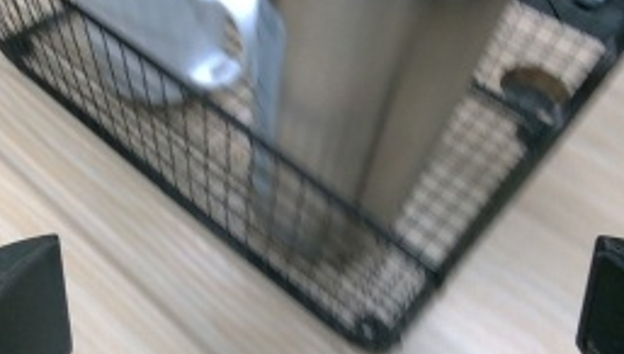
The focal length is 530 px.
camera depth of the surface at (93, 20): 23 cm
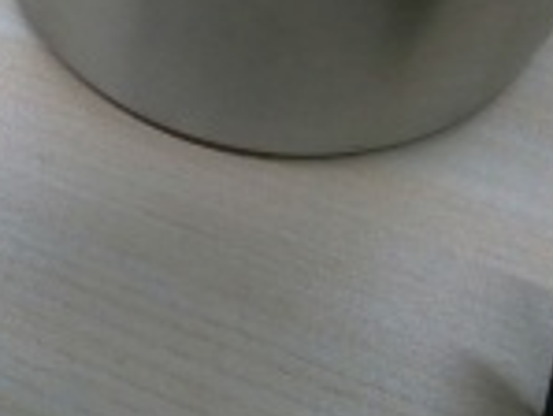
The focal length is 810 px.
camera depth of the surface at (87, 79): 11 cm
